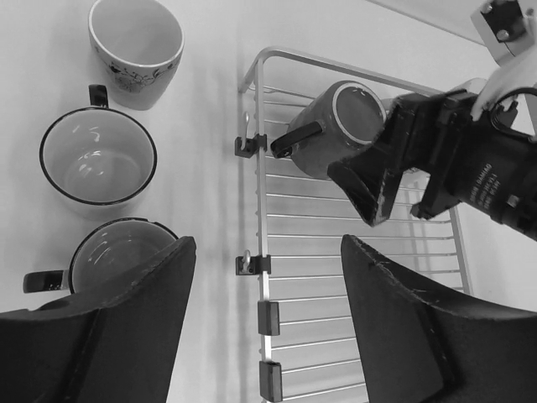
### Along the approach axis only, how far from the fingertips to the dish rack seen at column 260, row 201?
about 13.9 cm

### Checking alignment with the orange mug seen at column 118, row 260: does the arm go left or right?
left

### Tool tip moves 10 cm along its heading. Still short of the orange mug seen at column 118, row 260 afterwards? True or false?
false

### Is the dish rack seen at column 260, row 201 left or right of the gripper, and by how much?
0.9 cm to the left

